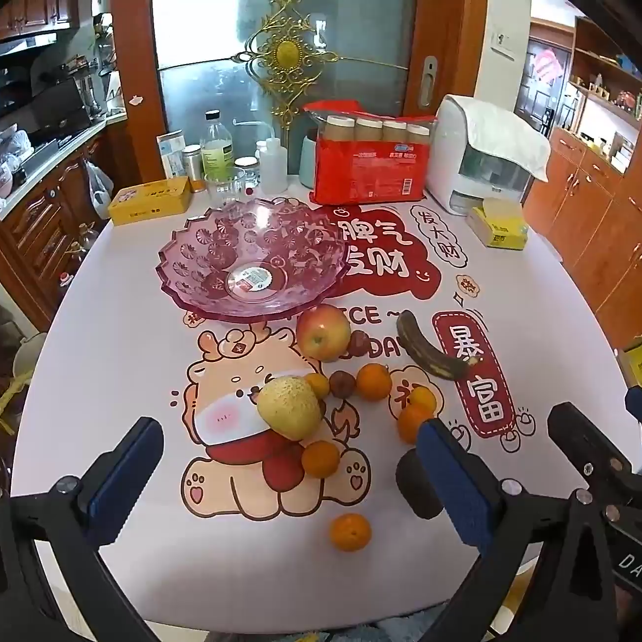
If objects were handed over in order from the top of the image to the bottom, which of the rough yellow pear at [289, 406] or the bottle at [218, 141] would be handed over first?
The bottle.

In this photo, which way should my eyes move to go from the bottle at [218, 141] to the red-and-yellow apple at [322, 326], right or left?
Right.

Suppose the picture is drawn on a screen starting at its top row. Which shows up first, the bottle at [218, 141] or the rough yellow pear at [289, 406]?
The bottle.

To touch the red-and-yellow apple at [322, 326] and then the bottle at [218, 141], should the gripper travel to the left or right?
Left.

